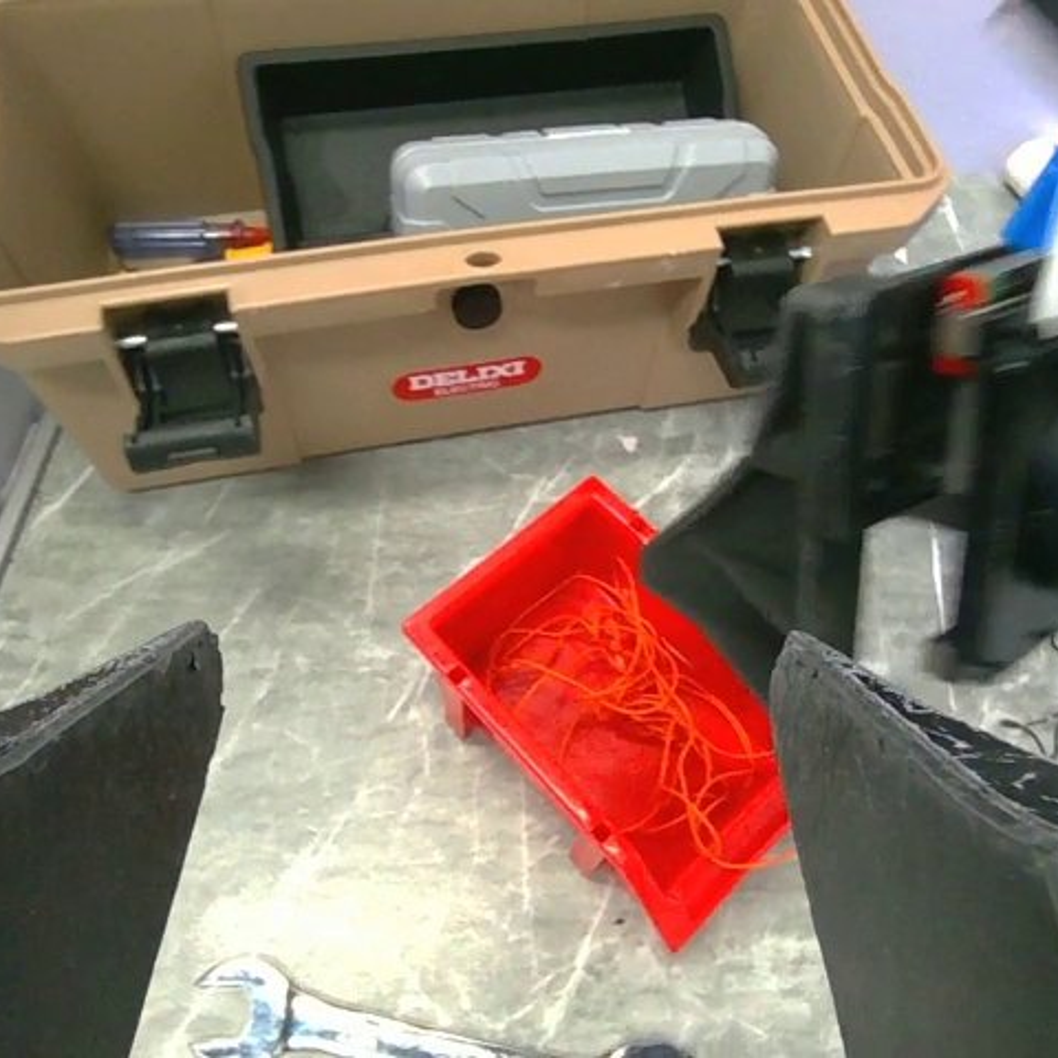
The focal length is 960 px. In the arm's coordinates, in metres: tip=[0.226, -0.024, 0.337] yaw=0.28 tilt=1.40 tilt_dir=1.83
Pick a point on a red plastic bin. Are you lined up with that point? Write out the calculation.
Red plastic bin: at (618, 776)
Going straight down, the gripper lands at: (466, 921)
Offset right in the picture ≈ 0.072 m
Offset up in the picture ≈ 0.067 m
Picture right, in the arm's axes = (cos(yaw), sin(yaw)) = (cos(0.28), sin(0.28)) = (0.961, 0.276)
Picture up, in the arm's axes = (-sin(yaw), cos(yaw)) = (-0.276, 0.961)
Move = offset right × picture right + offset up × picture up = 0.072 × (0.961, 0.276) + 0.067 × (-0.276, 0.961) = (0.051, 0.084) m
Goal = tip + move = (0.226, -0.024) + (0.051, 0.084) = (0.277, 0.060) m
Distance to move = √(0.051² + 0.084²) = 0.098 m
Lined up (within 0.02 m)? 0.098 ≥ 0.02, so no
